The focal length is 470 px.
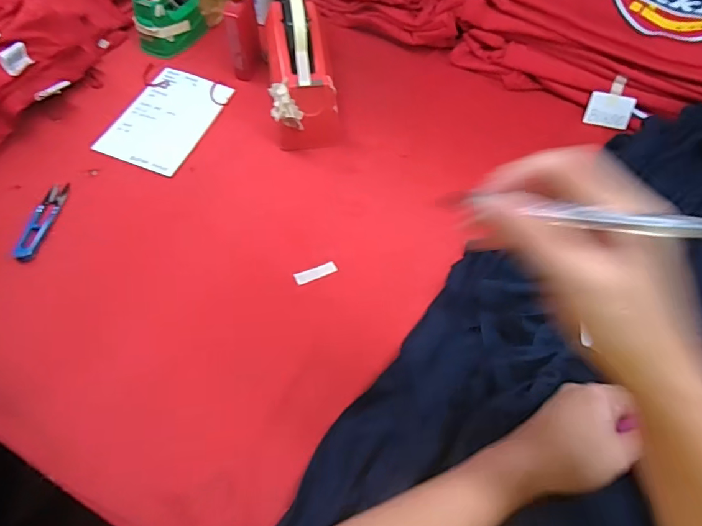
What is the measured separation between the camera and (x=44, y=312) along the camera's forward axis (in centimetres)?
47.7

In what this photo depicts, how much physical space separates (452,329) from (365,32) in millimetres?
489

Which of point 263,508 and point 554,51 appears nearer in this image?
point 263,508

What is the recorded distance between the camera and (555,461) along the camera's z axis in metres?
0.331

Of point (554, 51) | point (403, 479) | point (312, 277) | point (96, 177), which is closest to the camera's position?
point (403, 479)

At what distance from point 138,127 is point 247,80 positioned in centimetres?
15.7

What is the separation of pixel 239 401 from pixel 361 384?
0.116 meters

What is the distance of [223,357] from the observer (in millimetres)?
475

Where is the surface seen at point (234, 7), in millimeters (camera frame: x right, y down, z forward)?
(-142, -314, 566)

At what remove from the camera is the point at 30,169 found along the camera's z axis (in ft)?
1.801

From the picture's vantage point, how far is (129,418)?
0.432 metres

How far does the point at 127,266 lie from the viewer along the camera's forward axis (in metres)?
0.515

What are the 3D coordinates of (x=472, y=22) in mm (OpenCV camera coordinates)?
(165, -326, 626)

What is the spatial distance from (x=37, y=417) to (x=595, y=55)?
74.2 centimetres

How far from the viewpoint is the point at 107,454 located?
16.28 inches

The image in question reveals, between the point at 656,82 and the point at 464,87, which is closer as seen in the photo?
the point at 656,82

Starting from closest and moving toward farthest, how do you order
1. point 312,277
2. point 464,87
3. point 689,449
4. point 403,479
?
point 689,449, point 403,479, point 312,277, point 464,87

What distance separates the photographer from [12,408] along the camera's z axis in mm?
419

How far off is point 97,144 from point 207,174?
0.146m

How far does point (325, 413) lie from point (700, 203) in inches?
17.45

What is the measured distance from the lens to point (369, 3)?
0.673 metres

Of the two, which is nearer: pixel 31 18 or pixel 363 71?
pixel 31 18

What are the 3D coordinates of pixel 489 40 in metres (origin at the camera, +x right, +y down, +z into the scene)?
(0.192, -0.309, 0.643)
